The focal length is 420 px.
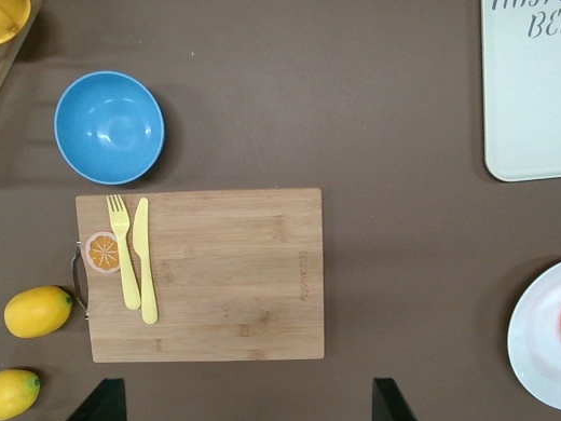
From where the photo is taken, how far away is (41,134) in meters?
0.559

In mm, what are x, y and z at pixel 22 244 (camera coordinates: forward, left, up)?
(574, 361, -47)

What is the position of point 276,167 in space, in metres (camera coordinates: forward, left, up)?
(0.560, 0.005, 0.056)

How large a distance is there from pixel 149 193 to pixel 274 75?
22.6 cm

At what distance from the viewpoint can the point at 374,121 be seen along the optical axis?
1.812 feet

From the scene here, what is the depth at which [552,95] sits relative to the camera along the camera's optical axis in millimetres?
545

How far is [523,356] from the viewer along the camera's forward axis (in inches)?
22.42

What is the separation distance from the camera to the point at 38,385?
22.49 inches

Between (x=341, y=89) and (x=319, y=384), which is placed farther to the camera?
(x=319, y=384)

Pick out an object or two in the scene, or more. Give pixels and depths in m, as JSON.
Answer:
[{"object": "plate", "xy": [542, 355], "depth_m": 0.579}]

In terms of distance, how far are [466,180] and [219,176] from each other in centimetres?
32.9

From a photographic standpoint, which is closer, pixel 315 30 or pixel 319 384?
pixel 315 30

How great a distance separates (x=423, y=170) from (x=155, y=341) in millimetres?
433

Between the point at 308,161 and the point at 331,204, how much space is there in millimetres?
66

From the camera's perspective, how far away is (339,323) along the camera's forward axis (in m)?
0.579

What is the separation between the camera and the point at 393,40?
1.780 ft

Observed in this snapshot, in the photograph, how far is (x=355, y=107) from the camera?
21.69 inches
